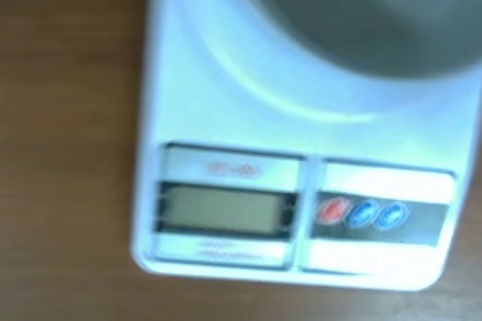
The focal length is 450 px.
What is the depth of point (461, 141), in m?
0.207
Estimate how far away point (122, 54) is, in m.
0.210
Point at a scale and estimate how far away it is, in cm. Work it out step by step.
Location: (307, 161)
Opposite edges: (142, 114), (478, 140)
Size in the image = √((478 - 142)² + (140 - 114)²) = 337 px
Actual size ≈ 15.5 cm
Depth = focal length · actual size / size in the image = 450 · 15.5 / 337 = 20.7 cm
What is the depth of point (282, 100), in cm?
19.1
